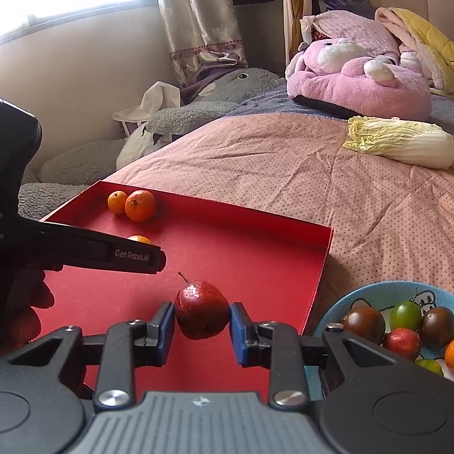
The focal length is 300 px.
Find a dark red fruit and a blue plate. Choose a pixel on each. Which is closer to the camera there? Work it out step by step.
Dark red fruit: pixel (201, 307), depth: about 12.9 cm
Blue plate: pixel (385, 295), depth: about 23.5 cm
Compare the depths: 12.9 < 23.5
Closer to the camera: dark red fruit
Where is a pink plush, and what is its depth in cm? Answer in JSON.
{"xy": [336, 72], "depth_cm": 56.3}
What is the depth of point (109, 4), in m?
1.117
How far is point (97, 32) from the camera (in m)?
1.103
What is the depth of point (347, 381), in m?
0.058
